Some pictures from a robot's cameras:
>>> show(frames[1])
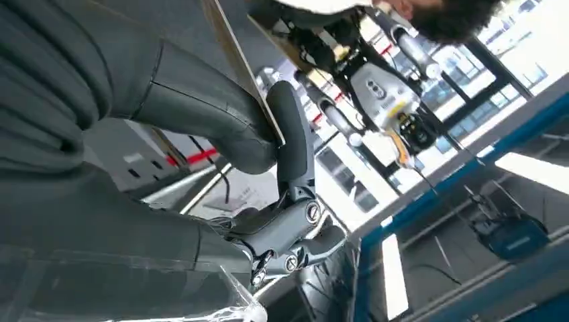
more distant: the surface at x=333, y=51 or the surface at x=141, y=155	The surface at x=333, y=51.
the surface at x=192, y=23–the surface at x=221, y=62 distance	65 centimeters.
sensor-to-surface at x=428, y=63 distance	165 centimeters.
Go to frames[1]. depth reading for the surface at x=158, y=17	169 centimeters.
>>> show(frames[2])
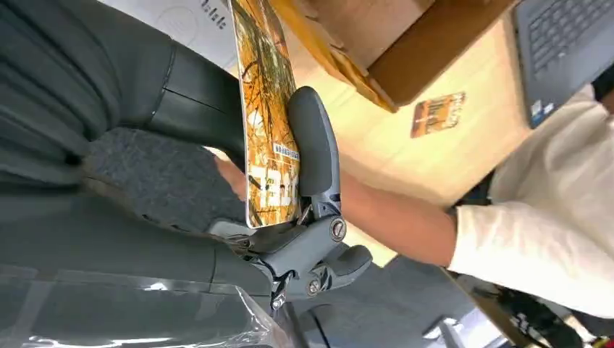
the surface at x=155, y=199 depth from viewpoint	112 centimeters.
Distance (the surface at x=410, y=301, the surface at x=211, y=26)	265 centimeters.
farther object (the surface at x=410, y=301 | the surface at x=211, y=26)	The surface at x=410, y=301.
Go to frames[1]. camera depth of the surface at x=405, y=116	179 centimeters.
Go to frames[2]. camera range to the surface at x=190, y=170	113 centimeters.
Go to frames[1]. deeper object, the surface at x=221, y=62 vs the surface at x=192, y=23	The surface at x=221, y=62.
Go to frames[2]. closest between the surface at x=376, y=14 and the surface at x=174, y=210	The surface at x=376, y=14.
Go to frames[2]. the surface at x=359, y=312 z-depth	224 centimeters.
